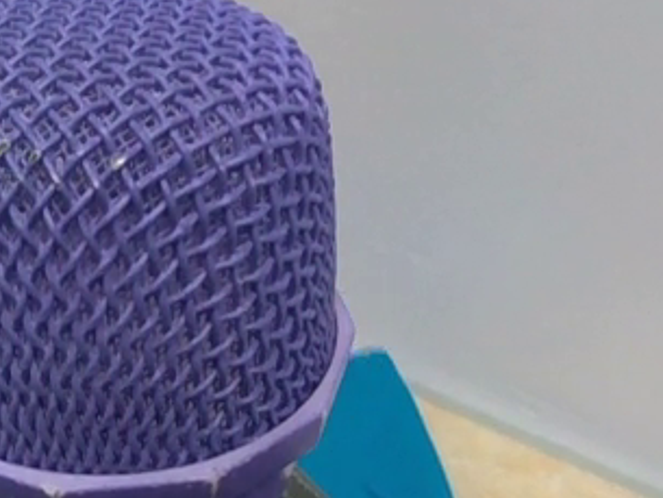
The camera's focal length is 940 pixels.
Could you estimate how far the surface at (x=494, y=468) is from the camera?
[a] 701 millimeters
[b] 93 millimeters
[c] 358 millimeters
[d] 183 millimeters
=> [a] 701 millimeters
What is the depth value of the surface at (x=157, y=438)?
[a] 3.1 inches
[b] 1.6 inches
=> [a] 3.1 inches
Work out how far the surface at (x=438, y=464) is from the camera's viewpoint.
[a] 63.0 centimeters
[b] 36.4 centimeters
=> [a] 63.0 centimeters
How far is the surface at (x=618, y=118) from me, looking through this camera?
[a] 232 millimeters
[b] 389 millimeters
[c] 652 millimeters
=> [c] 652 millimeters
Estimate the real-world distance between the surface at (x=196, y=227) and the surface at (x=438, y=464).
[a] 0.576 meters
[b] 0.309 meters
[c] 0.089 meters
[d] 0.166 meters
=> [a] 0.576 meters
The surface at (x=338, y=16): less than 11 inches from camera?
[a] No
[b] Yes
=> [a] No
